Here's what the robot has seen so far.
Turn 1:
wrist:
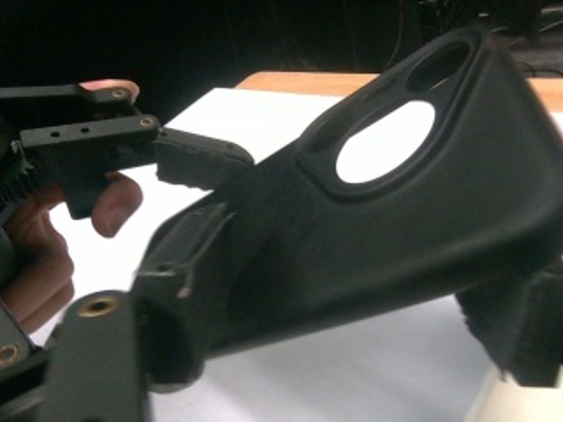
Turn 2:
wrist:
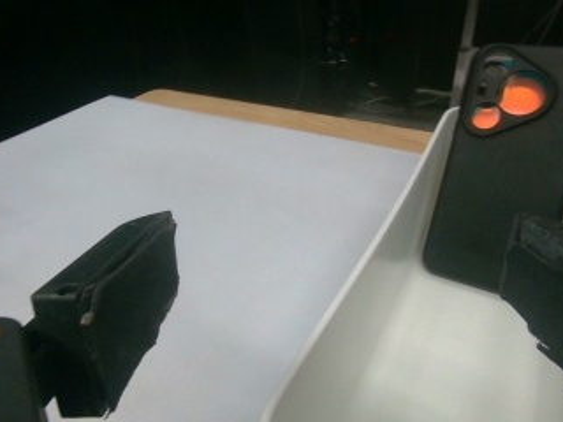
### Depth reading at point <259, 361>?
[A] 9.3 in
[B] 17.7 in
[A]

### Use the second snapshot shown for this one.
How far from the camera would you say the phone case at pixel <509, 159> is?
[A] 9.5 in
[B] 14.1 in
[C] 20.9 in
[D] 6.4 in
[A]

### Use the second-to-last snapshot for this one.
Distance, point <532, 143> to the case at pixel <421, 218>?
0.8 in.

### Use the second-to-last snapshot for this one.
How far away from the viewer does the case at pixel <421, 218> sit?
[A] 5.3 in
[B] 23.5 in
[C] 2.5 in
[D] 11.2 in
[C]

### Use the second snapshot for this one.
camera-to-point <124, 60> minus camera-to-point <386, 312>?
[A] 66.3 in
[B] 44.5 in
[B]

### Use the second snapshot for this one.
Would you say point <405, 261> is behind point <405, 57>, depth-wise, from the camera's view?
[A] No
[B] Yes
[A]

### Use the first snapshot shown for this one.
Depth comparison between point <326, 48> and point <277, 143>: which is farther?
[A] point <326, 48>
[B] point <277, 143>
[A]

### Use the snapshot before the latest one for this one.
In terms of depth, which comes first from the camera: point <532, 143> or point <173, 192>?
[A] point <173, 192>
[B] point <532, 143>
[B]

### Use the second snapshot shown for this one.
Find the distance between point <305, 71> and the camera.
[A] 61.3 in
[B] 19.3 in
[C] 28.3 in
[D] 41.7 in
[A]

